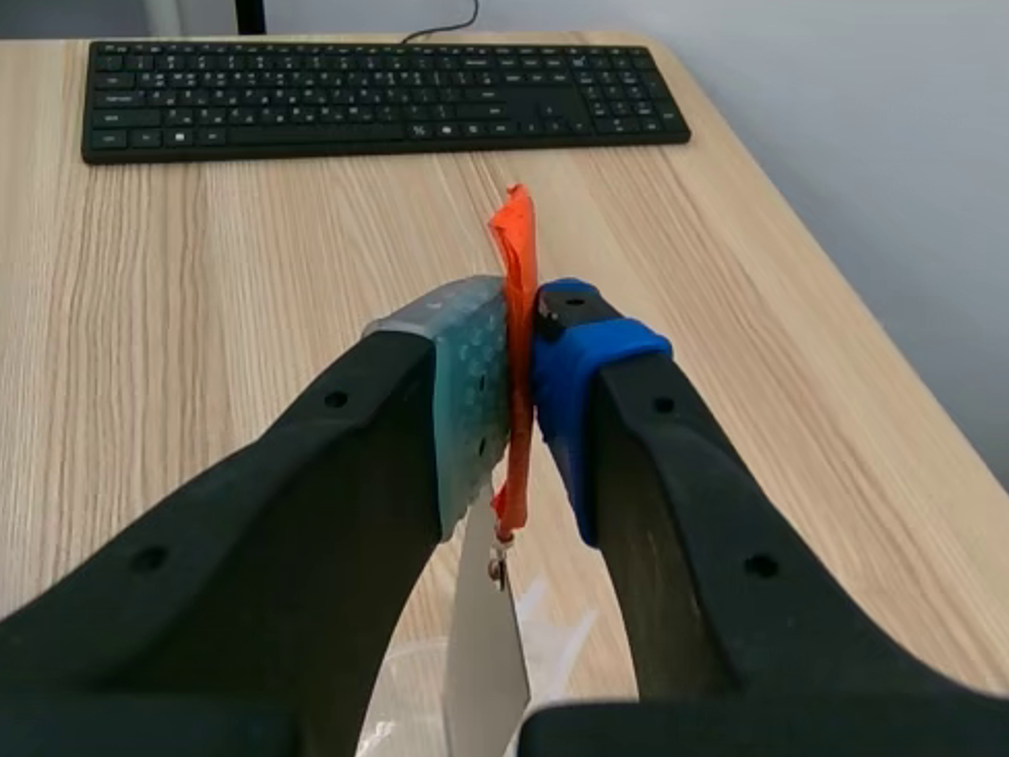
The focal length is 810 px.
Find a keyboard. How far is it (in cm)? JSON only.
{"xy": [197, 100], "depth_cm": 52.4}
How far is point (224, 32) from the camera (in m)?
0.898
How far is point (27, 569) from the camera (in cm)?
32.7
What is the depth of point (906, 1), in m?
0.635
